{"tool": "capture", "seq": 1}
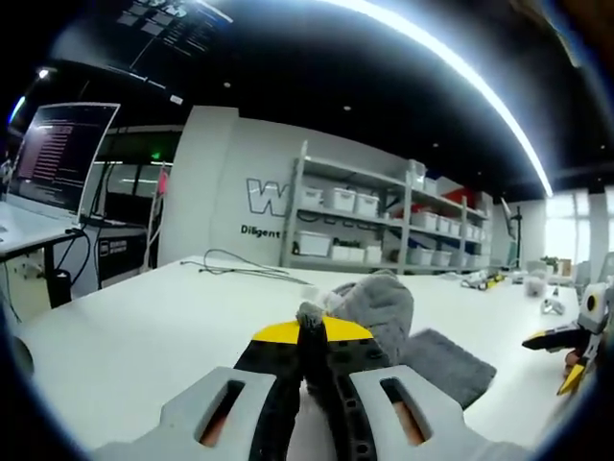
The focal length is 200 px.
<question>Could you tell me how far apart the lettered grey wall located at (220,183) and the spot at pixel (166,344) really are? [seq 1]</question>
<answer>275 centimetres</answer>
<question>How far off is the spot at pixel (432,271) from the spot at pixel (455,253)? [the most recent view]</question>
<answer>78 centimetres</answer>
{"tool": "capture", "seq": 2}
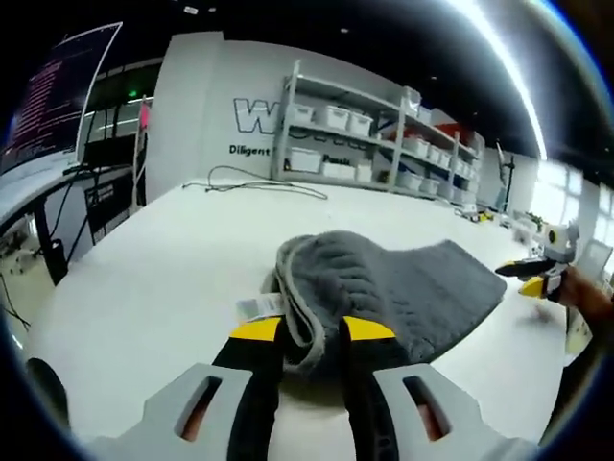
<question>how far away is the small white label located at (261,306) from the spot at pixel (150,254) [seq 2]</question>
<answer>19 centimetres</answer>
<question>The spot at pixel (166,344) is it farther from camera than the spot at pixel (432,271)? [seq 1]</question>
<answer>No</answer>
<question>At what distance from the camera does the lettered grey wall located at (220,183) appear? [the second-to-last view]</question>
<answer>260 centimetres</answer>
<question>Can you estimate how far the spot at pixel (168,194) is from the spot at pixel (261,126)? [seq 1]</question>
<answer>177 centimetres</answer>
